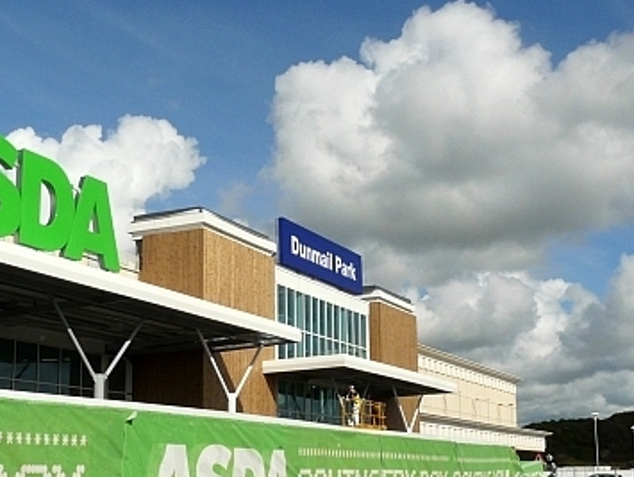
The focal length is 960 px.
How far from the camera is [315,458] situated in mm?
22096

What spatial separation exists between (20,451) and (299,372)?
22.3 meters

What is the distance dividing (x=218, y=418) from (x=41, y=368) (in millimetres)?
11524

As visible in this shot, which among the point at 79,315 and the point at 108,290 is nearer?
the point at 108,290

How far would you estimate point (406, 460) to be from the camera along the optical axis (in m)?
27.5

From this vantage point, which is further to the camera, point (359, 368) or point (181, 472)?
point (359, 368)

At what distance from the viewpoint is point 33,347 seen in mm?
27798

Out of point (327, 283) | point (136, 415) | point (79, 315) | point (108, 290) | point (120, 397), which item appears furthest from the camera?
point (327, 283)

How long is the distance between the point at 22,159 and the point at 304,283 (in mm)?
19447

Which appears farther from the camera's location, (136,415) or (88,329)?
(88,329)

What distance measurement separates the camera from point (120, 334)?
97.1 feet

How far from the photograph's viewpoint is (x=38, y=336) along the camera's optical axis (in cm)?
2770

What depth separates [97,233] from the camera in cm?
2561

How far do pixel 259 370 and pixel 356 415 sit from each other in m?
7.18

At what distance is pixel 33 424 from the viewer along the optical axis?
13.9 metres

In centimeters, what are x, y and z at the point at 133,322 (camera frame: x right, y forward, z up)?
(-534, 2753, -243)

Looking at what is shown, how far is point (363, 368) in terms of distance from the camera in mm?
36248

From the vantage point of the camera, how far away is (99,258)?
26133 millimetres

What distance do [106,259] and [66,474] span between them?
39.2 ft

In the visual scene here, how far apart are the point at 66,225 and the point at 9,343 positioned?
4.96 meters

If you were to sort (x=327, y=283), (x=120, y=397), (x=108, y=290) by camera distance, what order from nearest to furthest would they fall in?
1. (x=108, y=290)
2. (x=120, y=397)
3. (x=327, y=283)

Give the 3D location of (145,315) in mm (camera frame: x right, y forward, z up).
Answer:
(-4740, 26233, -2120)

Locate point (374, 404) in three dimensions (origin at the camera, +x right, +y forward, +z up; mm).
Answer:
(2493, 41959, -7273)
